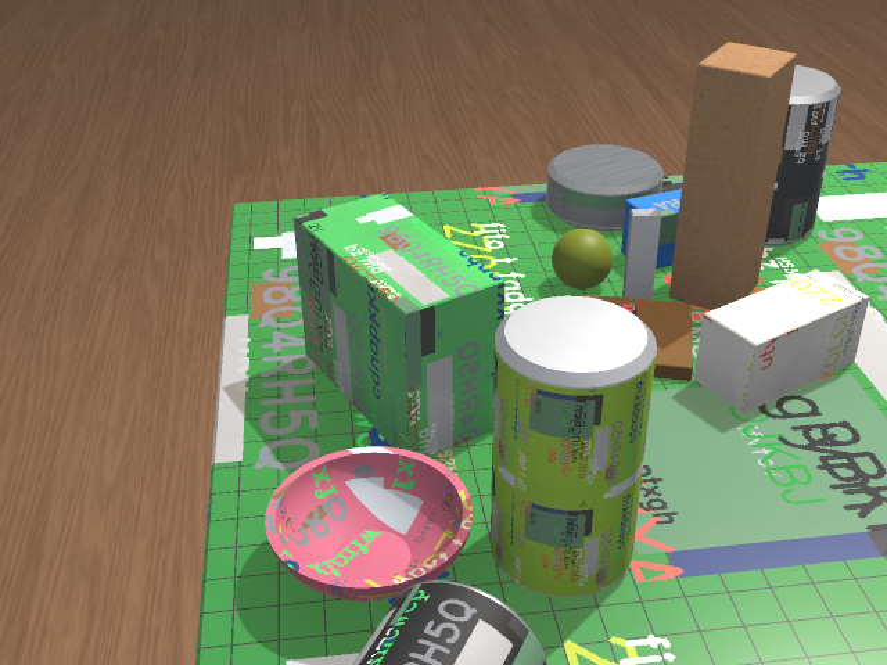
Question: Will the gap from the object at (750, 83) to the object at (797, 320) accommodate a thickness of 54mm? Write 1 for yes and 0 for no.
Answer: 0

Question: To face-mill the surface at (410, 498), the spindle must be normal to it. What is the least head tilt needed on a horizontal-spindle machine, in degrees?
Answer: 46

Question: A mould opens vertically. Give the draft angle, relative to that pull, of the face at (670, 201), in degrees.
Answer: 90

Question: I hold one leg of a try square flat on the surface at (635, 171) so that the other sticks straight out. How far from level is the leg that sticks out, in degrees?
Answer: 90

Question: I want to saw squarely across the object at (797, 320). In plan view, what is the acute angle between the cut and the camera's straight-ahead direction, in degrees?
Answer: 33

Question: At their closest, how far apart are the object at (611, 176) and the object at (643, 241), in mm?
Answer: 92

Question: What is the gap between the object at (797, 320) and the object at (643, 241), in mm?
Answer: 76

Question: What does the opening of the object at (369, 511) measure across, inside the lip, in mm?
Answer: 84

